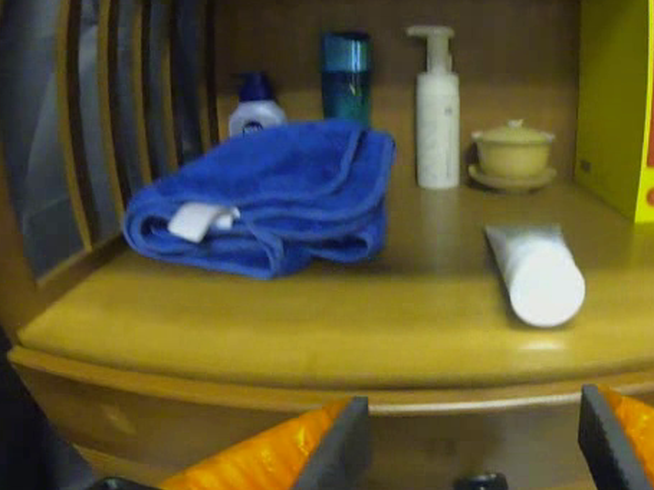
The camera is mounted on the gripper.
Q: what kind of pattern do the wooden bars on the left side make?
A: vertical slats with gaps
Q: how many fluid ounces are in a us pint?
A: there are 16 us fluid ounces in a us pint.
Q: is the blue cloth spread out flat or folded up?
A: folded up
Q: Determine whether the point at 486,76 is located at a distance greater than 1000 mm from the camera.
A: No.
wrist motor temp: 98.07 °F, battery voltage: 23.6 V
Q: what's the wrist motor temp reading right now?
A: the wrist motor temp is 98.07 °F.
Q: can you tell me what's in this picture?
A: a wooden shelf holding a blue cloth, some bottles, a white tube, a small yellow lidded pot and part of a yellow box, with orange and grey gripper fingers at the bottom.
